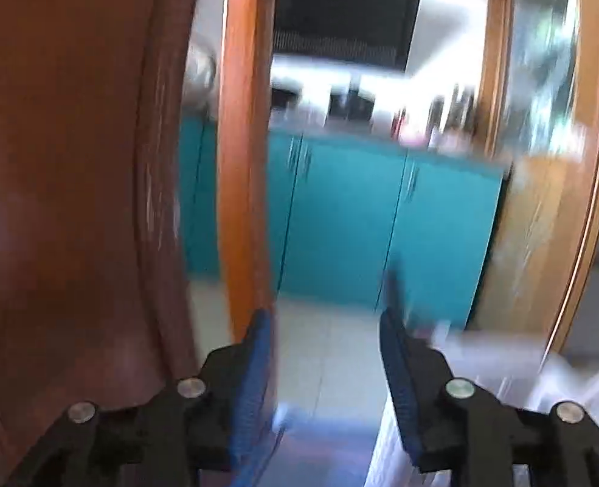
Which is further into the scene, pixel (255, 304) or pixel (354, 172)? Answer in a sentence.
Answer:
The farther one is pixel (354, 172).
Estimate the depth separation of pixel (444, 307) relative to pixel (92, 358). Measure in m. Tell me briefly.
Answer:
1.41 m farther.
Give the depth of pixel (326, 119) relative to the camera. Measure in m. Tell me briefly.
Answer:
Roughly 1.73 m.
In terms of depth, which comes first from the camera: pixel (263, 473) or pixel (286, 260)? Answer in a sentence.
Answer:
Pixel (263, 473) sits closer.
Calculate the distance from pixel (263, 473) to pixel (286, 260). Measure in m. Tell me briefly.
Answer:
roughly 1.30 m
